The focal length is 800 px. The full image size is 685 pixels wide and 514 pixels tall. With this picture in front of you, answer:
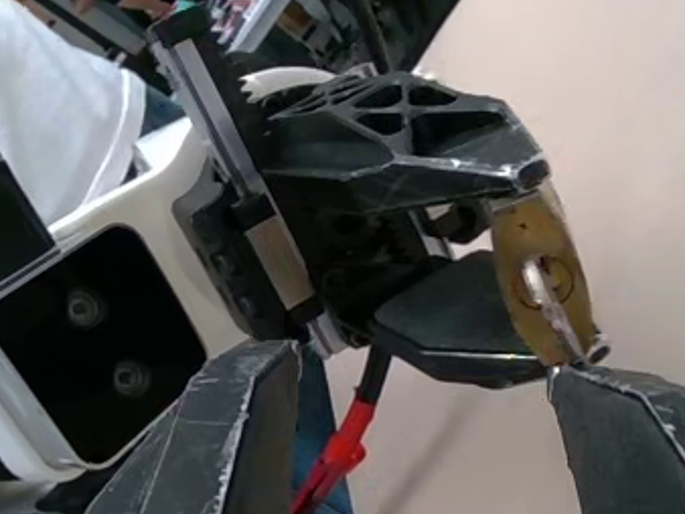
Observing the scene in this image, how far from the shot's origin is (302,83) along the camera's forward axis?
0.566ft

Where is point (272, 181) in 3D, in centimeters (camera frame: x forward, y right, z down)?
(15.2, -1.3, -1.4)

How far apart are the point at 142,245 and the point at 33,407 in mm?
37

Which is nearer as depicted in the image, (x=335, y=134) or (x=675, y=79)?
(x=335, y=134)

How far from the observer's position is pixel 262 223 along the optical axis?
0.512 ft

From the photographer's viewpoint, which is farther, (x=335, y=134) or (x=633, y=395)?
(x=335, y=134)

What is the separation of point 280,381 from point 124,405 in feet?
0.212

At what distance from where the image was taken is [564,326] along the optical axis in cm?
11.5

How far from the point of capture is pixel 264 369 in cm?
8.8

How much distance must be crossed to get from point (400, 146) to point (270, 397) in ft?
0.180

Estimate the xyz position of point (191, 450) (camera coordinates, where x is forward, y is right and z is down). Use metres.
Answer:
(0.071, -0.013, 0.017)

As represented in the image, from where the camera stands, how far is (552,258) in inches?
4.43

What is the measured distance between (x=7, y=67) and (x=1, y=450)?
638 millimetres

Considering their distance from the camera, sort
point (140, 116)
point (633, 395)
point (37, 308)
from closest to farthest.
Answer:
1. point (633, 395)
2. point (37, 308)
3. point (140, 116)

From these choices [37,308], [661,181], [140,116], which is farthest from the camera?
[140,116]

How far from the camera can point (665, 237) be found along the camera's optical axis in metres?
0.282

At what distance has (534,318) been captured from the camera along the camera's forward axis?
117 millimetres

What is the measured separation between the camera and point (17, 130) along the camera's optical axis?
0.701m

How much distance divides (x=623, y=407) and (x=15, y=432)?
0.359ft

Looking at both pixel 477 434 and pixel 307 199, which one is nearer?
pixel 307 199

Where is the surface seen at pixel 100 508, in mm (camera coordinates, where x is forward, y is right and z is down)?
(67, -20, 21)

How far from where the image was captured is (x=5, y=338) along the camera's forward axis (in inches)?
5.47
